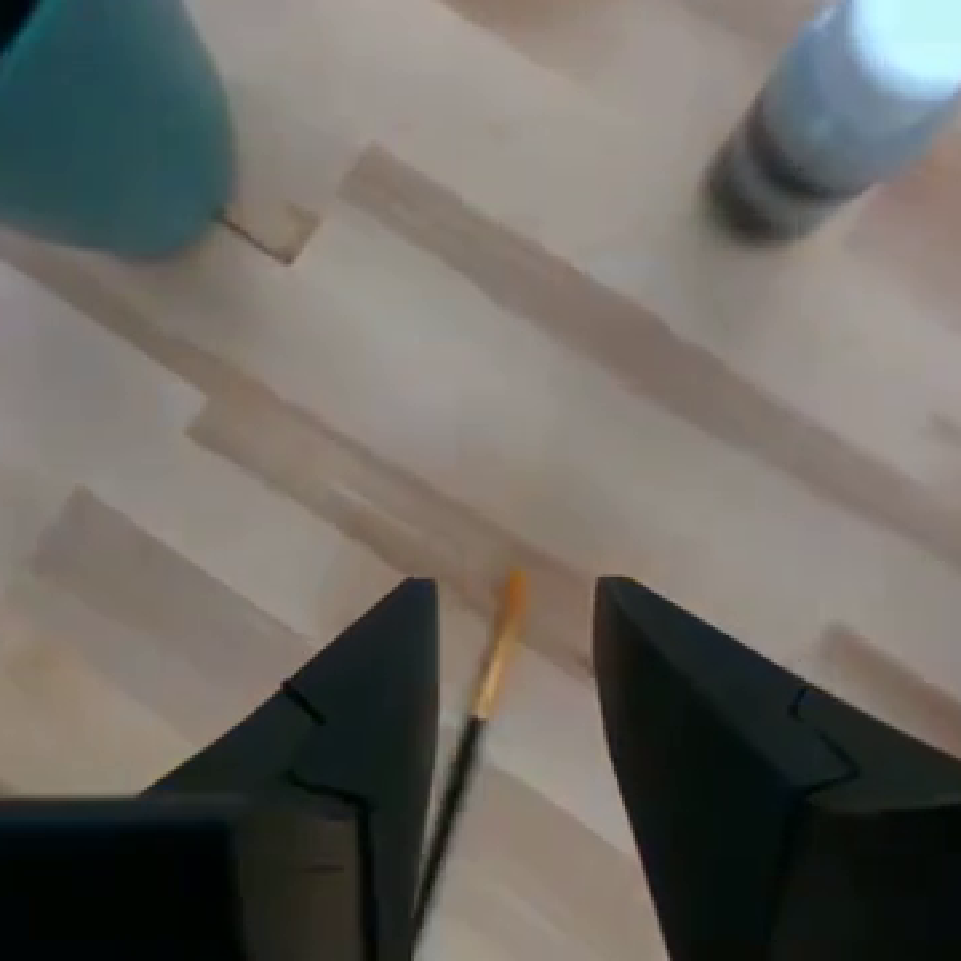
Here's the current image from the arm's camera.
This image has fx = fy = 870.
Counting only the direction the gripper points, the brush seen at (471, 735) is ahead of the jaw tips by 11.2cm.
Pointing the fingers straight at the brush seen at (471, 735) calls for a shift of 0.5cm to the left and 10.3cm down.
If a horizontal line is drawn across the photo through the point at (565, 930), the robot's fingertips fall above it.
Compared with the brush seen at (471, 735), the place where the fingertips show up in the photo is higher.
